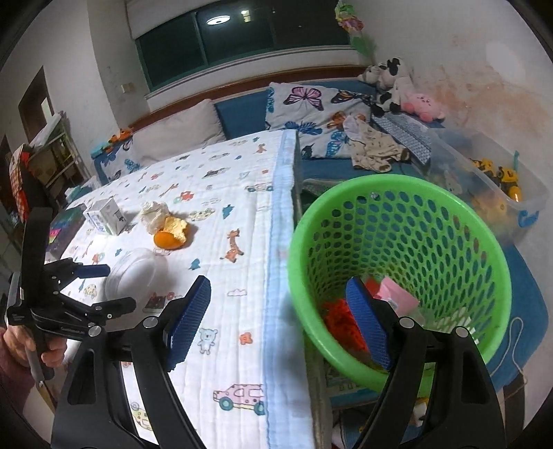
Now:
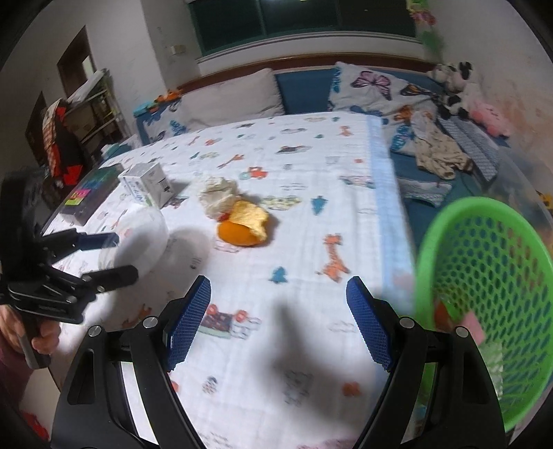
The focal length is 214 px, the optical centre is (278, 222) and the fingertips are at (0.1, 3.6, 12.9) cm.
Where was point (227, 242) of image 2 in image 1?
[162, 248]
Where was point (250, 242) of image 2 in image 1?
[176, 245]
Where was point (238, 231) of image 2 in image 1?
[165, 237]
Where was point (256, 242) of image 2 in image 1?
[180, 244]
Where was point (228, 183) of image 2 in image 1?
[159, 205]
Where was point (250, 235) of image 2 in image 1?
[174, 239]
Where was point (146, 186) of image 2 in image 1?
[105, 218]
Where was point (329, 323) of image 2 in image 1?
[228, 291]
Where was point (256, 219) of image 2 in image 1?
[180, 229]
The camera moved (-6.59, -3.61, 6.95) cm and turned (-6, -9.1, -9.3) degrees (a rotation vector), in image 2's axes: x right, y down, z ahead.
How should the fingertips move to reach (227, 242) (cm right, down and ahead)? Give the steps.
Match in image 1: (162, 248)
Lens distortion: large, but it has little effect on this depth
Without the rotation = (162, 248) rotated by (6, 9.1, 9.3) degrees = (202, 209)
Disparity in y = 209 - 242 = -33 px
Pixels from centre = 209 - 222 = -13 px
Depth = (focal length * move down - pixels from centre * move ahead) / disparity = (214 * (-3.61) - (-13) * 6.95) / (-33) = (-772.54 - (-90.35)) / (-33) = -682.19 / (-33) = 20.7 cm
Right of the camera = (x - centre x) * depth / focal length = (227 - 278) * 20.7 / 214 = -4.9 cm
Down from the camera = (y - centre y) * depth / focal length = (242 - 222) * 20.7 / 214 = 1.9 cm
Offset = (right, down, depth) - fingertips = (-4.9, 1.9, 20.7) - (0.1, 3.6, 12.9) = (-5.0, -1.7, 7.8) cm
Between the fingers? no
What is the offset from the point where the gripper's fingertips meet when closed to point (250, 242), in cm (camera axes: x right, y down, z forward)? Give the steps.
Match in image 1: (176, 245)
Lens distortion: too large to triangulate
Depth by eye: about 20.6 cm
Right of the camera = (x - centre x) * depth / focal length = (250 - 278) * 20.6 / 214 = -2.7 cm
Down from the camera = (y - centre y) * depth / focal length = (242 - 222) * 20.6 / 214 = 1.9 cm
Offset = (right, down, depth) - fingertips = (-2.7, 1.9, 20.6) - (0.1, 3.6, 12.9) = (-2.8, -1.7, 7.7) cm
Between the fingers? no
